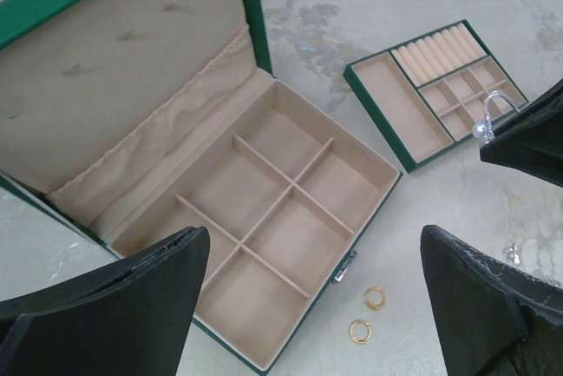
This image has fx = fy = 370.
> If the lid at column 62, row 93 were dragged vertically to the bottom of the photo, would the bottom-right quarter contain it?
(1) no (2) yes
(1)
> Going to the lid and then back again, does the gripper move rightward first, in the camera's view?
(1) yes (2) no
(2)
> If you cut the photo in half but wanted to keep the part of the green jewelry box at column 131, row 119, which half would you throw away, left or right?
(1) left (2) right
(2)
